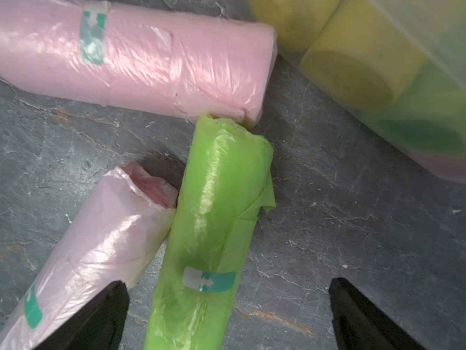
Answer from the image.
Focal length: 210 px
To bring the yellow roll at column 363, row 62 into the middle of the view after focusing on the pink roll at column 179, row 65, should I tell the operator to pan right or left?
right
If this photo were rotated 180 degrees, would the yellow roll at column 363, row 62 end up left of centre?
yes
